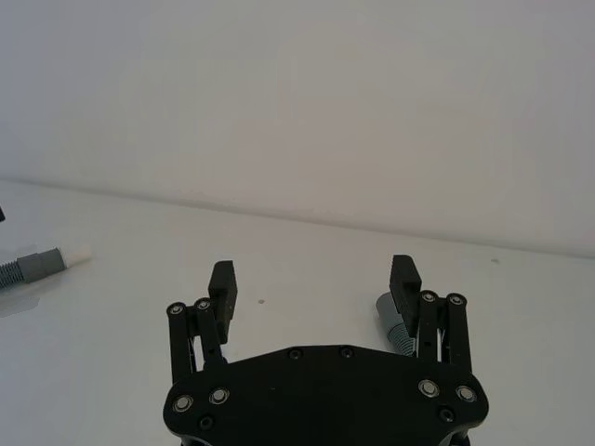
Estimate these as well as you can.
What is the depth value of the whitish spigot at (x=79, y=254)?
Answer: The whitish spigot at (x=79, y=254) is at a depth of 0.401 m.
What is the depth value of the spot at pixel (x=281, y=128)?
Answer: The spot at pixel (x=281, y=128) is at a depth of 0.437 m.
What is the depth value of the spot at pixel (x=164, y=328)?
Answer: The spot at pixel (x=164, y=328) is at a depth of 0.321 m.
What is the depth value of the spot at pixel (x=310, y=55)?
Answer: The spot at pixel (x=310, y=55) is at a depth of 0.384 m.
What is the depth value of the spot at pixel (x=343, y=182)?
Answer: The spot at pixel (x=343, y=182) is at a depth of 0.456 m.
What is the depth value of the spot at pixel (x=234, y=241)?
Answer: The spot at pixel (x=234, y=241) is at a depth of 0.440 m.
